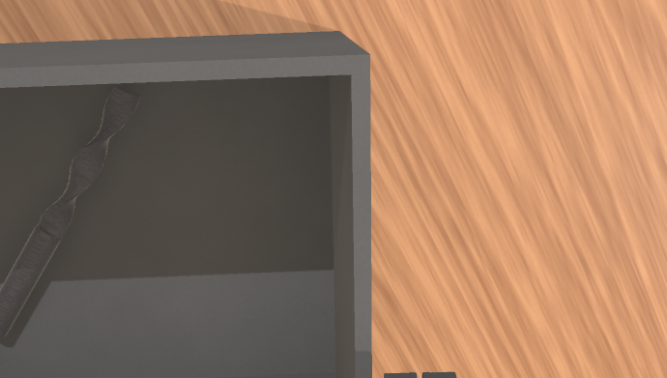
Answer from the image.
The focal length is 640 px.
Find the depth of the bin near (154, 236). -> ~18.0 centimeters
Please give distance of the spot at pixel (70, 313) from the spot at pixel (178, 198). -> ~4.9 centimeters
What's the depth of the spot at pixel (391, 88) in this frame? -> ~17.5 centimeters
